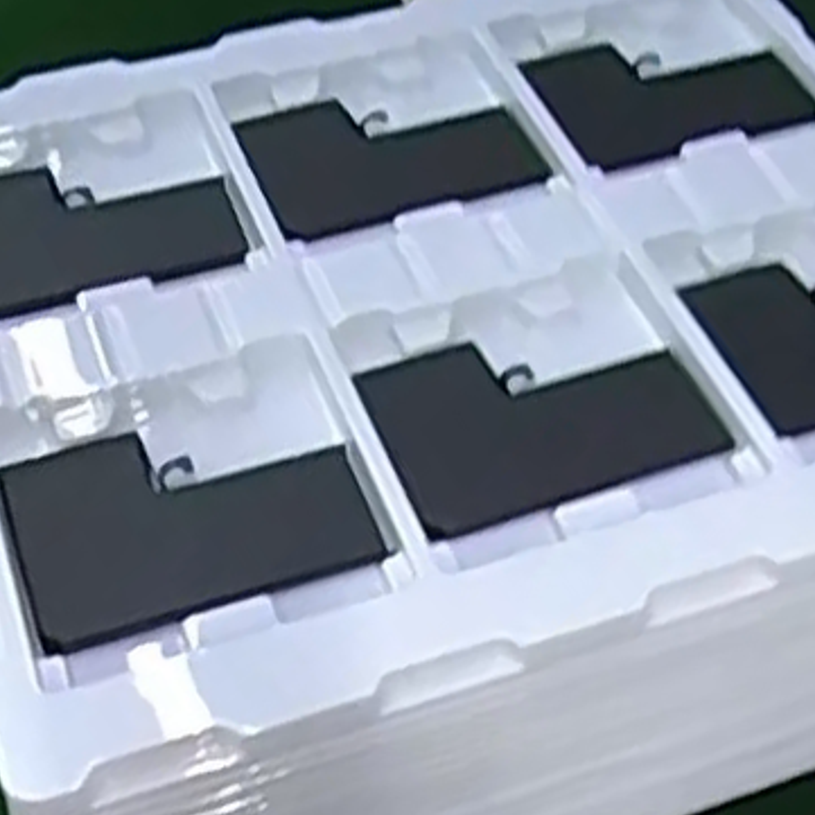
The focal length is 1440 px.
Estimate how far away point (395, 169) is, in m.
0.472
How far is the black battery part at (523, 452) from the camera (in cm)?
40.5
